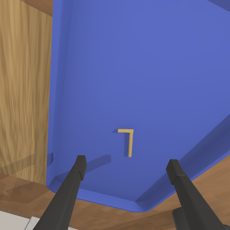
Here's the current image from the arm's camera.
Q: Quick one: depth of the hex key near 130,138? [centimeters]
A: 12.9
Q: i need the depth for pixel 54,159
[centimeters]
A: 15.7
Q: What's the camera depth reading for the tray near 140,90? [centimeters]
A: 10.2
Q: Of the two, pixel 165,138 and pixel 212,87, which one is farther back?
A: pixel 165,138
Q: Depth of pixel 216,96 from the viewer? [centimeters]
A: 10.0
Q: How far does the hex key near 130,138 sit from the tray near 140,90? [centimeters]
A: 5.7
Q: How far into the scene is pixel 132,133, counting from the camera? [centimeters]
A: 12.5
